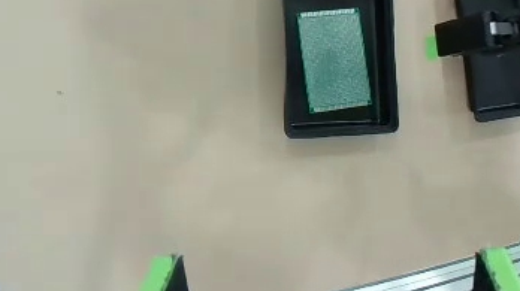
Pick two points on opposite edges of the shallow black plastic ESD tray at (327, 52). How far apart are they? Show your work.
Actual size ~ 12.8 cm
Edges: (286, 54), (394, 51)
Size in pixels = sqrt((394 - 286)**2 + (54 - 51)**2) = 108 px
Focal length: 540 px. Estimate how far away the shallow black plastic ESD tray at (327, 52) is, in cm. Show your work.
Depth = focal length * actual size / size in pixels = 540 * 12.8 / 108 = 64.0 cm
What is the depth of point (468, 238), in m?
0.70
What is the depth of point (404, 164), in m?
0.67
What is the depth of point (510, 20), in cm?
40.7
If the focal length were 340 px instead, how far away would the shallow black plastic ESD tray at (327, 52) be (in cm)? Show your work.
Depth = focal length * actual size / size in pixels = 340 * 12.8 / 108 = 40.3 cm
